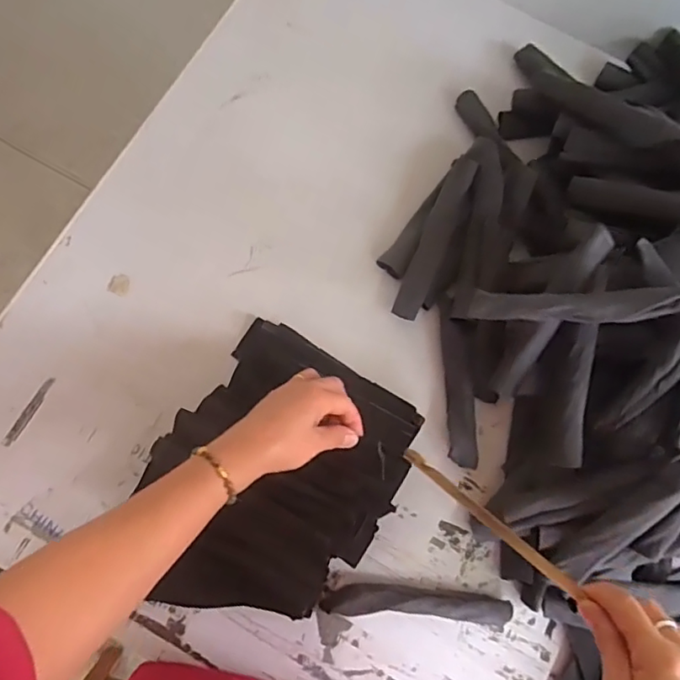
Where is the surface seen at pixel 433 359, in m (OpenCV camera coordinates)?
(0.104, 0.022, 0.629)

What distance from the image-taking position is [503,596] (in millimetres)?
583

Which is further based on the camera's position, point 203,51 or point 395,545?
point 203,51

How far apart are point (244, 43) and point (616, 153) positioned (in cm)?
45.1

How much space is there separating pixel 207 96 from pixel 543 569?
24.43 inches

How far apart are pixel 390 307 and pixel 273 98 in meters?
0.30

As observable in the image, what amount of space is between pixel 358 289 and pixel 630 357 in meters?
0.28

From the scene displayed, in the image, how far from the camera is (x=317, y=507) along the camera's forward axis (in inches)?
21.43

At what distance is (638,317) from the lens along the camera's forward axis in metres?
0.47

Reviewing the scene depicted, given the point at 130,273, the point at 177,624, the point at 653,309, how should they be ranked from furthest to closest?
1. the point at 130,273
2. the point at 177,624
3. the point at 653,309

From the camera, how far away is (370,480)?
0.55 metres

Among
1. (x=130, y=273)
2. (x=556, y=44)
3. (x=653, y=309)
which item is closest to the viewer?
(x=653, y=309)

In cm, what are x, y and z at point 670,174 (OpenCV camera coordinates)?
(33.4, -16.7, 57.2)

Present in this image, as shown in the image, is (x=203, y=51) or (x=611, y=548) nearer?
(x=611, y=548)

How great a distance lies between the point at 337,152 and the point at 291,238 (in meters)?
0.12

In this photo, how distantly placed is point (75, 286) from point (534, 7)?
653mm

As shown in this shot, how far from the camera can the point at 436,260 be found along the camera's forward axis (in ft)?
2.03

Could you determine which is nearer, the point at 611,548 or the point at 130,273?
the point at 611,548

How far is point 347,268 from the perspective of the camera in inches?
25.53

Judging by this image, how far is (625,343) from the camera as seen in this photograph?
0.52m

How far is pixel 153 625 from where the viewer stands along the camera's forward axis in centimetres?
55.9

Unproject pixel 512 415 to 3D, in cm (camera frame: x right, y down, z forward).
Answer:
(18.9, 8.2, 61.9)

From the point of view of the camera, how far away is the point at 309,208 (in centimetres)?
66.4
